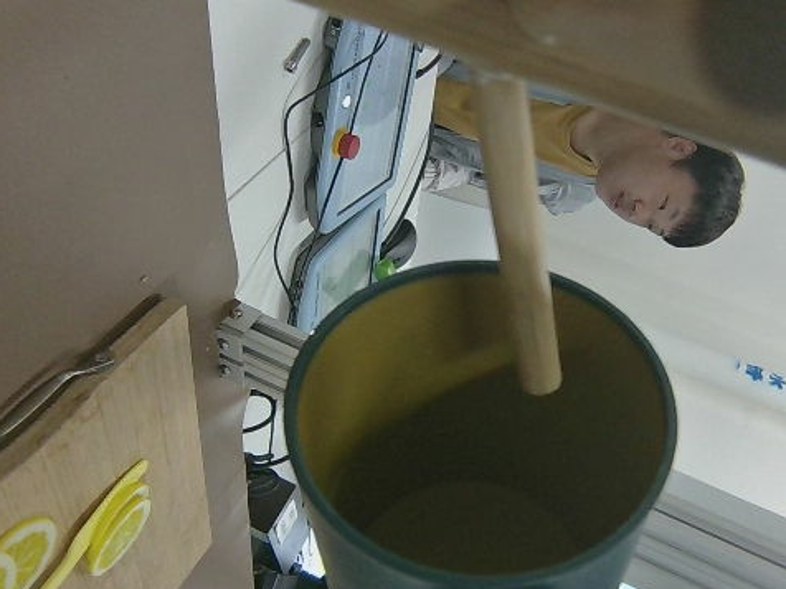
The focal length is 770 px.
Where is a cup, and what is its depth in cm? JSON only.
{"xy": [479, 507], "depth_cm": 21.0}
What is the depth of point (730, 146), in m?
0.114
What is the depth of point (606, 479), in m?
0.180
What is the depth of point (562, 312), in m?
0.174
